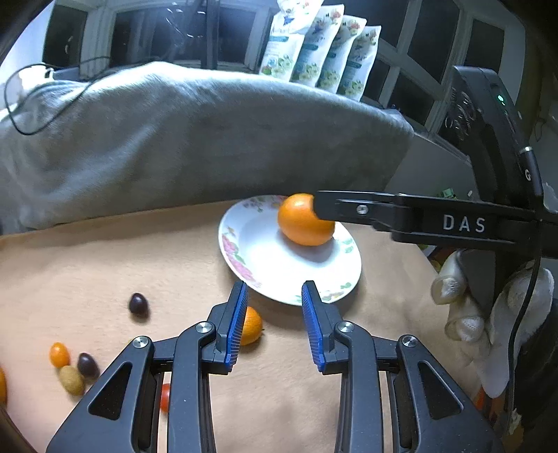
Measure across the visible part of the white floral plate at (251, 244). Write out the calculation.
Physical span ~ 17.6 cm
Opposite edges: (220, 222), (356, 284)
Apparent span = sqrt((356 - 220)**2 + (284 - 222)**2) = 149 px
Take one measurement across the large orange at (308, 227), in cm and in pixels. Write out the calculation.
Physical span ~ 7.3 cm
Opposite edges: (284, 199), (322, 244)
Apparent span = sqrt((322 - 284)**2 + (244 - 199)**2) = 59 px
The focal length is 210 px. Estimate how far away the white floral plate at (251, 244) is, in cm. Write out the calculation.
Depth = focal length * physical span / apparent span = 210 * 17.6 / 149 = 24.8 cm
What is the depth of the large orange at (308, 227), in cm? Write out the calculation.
Depth = focal length * physical span / apparent span = 210 * 7.3 / 59 = 26.0 cm
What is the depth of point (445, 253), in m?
0.583
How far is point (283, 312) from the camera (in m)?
0.217
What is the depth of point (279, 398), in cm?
14.8
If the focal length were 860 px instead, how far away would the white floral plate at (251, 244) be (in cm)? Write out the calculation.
Depth = focal length * physical span / apparent span = 860 * 17.6 / 149 = 101.6 cm
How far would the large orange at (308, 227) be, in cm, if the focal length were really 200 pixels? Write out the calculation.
Depth = focal length * physical span / apparent span = 200 * 7.3 / 59 = 24.7 cm
